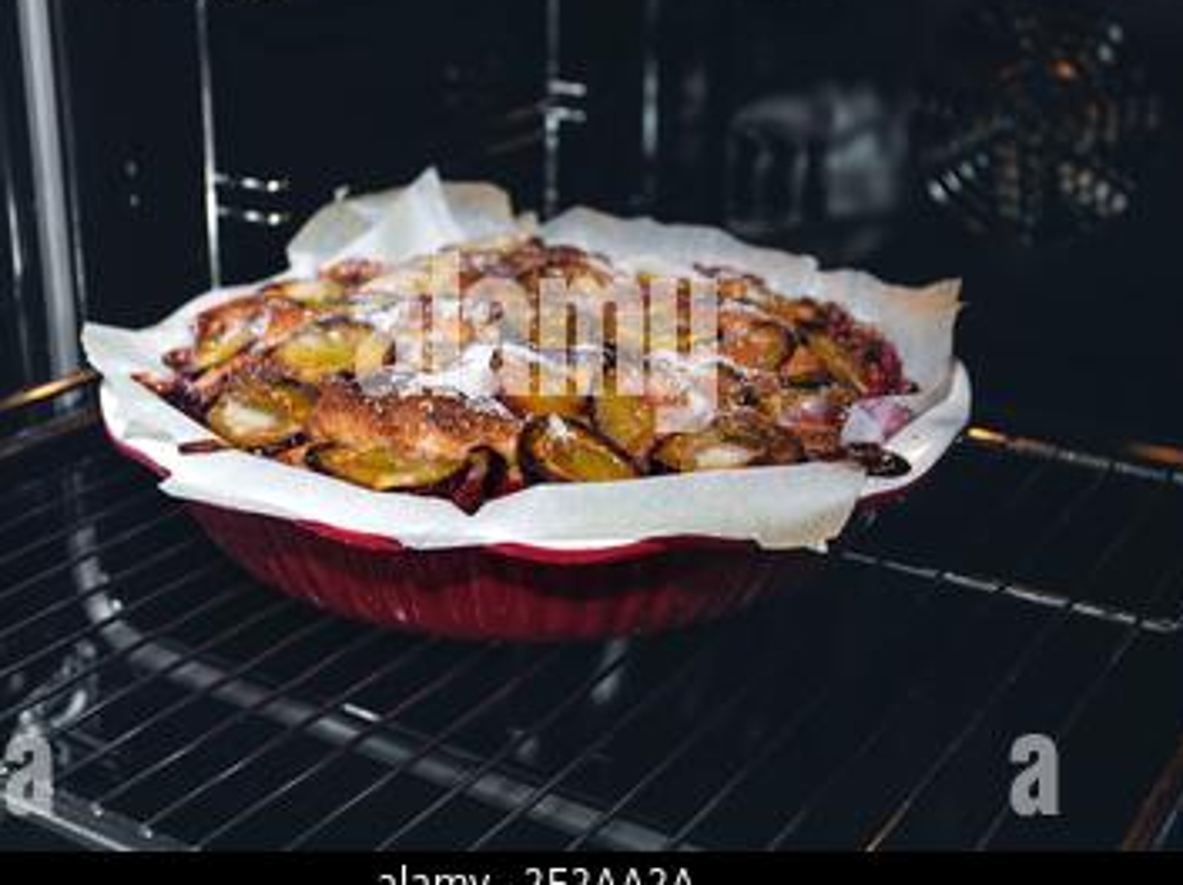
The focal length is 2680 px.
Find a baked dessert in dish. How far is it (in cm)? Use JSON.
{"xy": [527, 373], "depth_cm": 93.5}
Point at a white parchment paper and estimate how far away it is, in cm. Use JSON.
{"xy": [551, 507], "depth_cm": 85.8}
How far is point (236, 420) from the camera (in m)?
0.935
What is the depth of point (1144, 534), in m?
1.046
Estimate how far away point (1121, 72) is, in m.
1.058
